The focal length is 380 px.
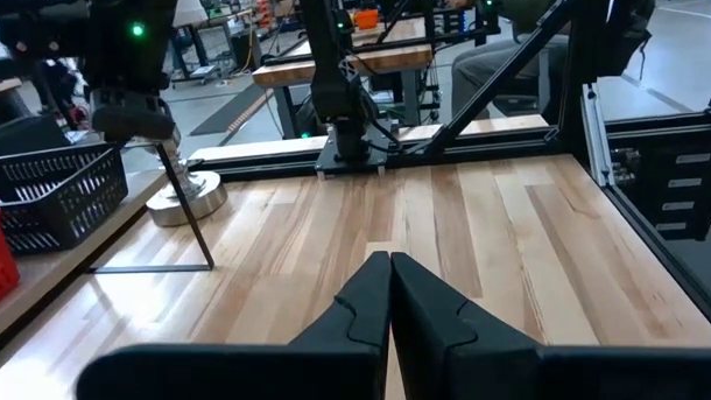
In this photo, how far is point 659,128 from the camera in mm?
592

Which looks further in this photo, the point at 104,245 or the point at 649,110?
the point at 649,110

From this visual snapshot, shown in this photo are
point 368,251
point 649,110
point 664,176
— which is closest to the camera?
point 368,251

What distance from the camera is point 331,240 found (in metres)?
0.515

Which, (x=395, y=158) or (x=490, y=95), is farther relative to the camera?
(x=395, y=158)

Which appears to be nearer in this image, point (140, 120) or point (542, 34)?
point (140, 120)

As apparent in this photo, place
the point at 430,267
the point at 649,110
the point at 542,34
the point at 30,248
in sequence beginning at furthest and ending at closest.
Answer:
the point at 649,110 > the point at 542,34 > the point at 430,267 > the point at 30,248

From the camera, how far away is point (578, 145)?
0.587m

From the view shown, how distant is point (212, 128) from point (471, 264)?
348.9 cm

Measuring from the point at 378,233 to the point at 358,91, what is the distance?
0.805 feet

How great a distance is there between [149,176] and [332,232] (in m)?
0.237

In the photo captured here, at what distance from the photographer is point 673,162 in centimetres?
58.5

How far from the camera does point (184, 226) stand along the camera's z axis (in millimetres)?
613

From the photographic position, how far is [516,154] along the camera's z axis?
627 millimetres

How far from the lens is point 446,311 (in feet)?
0.225

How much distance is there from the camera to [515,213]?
1.633 ft

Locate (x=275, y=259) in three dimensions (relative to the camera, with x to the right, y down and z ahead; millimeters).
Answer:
(-105, 79, 500)

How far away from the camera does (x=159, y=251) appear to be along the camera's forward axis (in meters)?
0.563

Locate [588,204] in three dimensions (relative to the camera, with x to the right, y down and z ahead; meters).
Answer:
(0.306, 0.006, 0.488)

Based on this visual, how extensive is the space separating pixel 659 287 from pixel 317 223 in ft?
1.339

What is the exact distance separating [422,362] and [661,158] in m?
0.705

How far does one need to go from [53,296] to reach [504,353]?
64.3 cm

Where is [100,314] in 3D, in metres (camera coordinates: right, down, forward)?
(-0.314, 0.141, 0.463)
